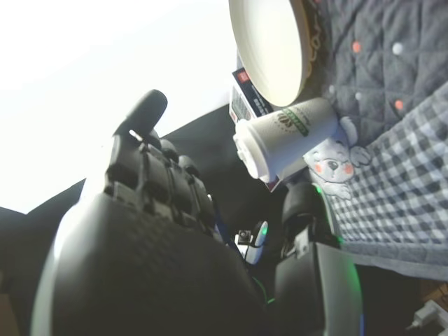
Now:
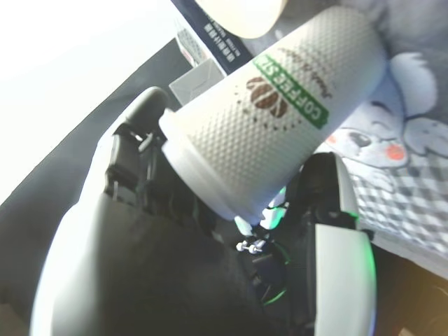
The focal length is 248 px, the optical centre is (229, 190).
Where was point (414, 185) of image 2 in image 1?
[358, 188]
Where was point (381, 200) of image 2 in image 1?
[346, 208]
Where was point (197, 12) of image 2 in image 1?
[250, 92]
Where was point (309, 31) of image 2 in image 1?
[305, 102]
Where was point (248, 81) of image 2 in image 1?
[278, 114]
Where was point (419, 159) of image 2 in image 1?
[357, 169]
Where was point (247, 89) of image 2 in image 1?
[277, 116]
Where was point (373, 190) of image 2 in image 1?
[342, 202]
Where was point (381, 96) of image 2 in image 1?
[339, 137]
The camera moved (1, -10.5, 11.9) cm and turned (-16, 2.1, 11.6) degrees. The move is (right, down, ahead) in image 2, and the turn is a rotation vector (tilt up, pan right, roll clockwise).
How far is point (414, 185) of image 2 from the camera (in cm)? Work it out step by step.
In image 1: (358, 188)
Lens distortion: too large to triangulate
Depth ≈ 15.1 cm
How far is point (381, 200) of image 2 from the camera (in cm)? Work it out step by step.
In image 1: (346, 208)
Lens distortion: too large to triangulate
Depth ≈ 20.4 cm
